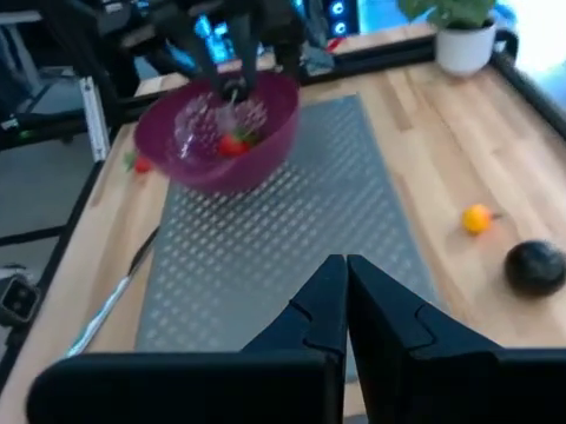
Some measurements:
(1) Looking at this photo, what's the depth of the red strawberry at pixel (236, 143)?
Solution: About 14.7 inches.
(2) I want to know how far the colander at pixel (218, 124) is from the camera.
Solution: 15.0 inches from the camera.
(3) Determine the distance from the red strawberry at pixel (236, 143) to the colander at pixel (218, 124).
Solution: Roughly 1.1 inches in a straight line.
(4) How far away does the spot at pixel (455, 280) sit from the point where this was shot?
Solution: That's 15.8 inches.
